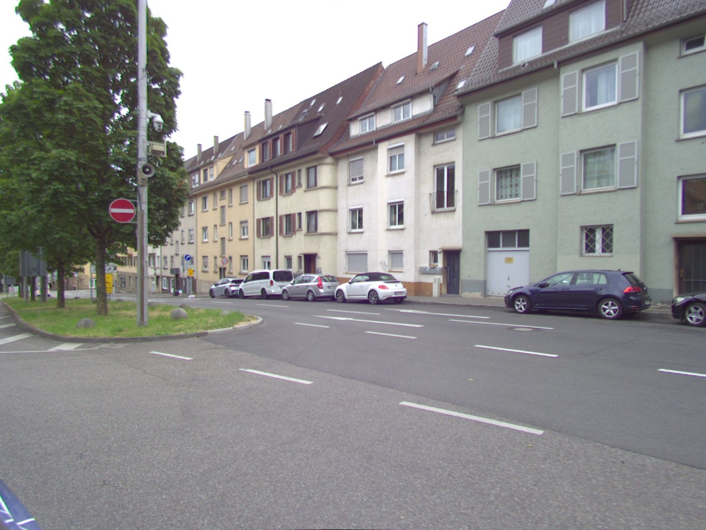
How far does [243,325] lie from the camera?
42.1 feet

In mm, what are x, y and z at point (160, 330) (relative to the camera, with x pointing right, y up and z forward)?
(-4914, -1614, 11106)

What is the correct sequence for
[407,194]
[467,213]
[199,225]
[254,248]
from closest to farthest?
[467,213] < [407,194] < [254,248] < [199,225]

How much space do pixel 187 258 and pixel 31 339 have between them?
108 feet

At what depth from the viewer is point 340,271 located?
29.0 m

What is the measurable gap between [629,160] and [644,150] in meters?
0.62

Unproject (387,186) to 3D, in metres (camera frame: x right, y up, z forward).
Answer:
(1.94, 4.33, 25.07)

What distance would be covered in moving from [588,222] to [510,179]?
441 centimetres

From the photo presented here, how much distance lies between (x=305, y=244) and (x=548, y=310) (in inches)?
750

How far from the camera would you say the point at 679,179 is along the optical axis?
15.2 m

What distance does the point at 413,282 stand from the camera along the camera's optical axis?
77.8 ft

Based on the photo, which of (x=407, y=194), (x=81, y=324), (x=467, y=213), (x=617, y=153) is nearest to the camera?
(x=81, y=324)

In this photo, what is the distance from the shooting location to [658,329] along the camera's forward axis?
36.5 ft

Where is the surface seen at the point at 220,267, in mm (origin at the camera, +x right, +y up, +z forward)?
(-12661, -269, 41676)

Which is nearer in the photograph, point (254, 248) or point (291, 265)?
point (291, 265)

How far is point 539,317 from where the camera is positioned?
14090mm

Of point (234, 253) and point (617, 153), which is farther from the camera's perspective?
point (234, 253)

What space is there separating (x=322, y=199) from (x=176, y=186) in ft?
50.2

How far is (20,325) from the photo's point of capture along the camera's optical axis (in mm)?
14594

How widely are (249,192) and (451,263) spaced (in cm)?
2084

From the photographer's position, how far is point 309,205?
30146mm

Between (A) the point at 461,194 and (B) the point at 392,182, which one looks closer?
(A) the point at 461,194

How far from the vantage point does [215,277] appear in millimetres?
42683
